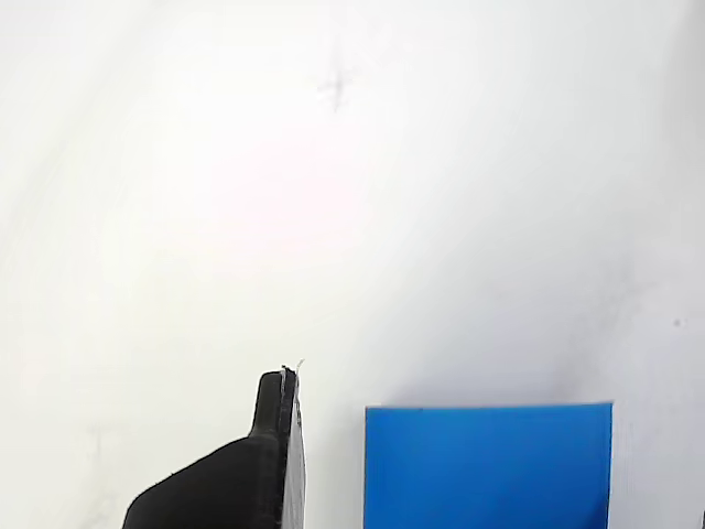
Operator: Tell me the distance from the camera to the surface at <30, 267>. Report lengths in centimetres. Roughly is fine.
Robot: 21
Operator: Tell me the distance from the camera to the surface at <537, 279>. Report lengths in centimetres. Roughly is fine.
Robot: 20
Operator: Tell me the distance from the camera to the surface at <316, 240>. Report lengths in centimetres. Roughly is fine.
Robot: 21
